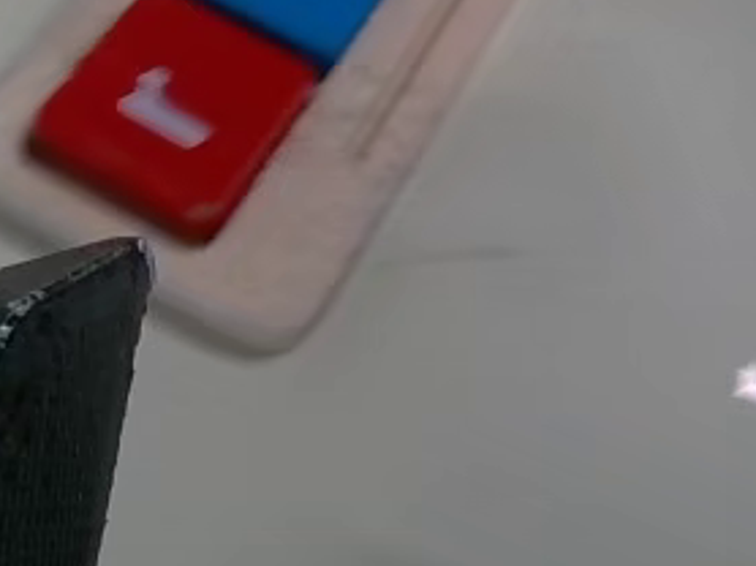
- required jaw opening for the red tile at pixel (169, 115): 1.2 inches
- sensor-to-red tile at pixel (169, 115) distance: 6.2 inches
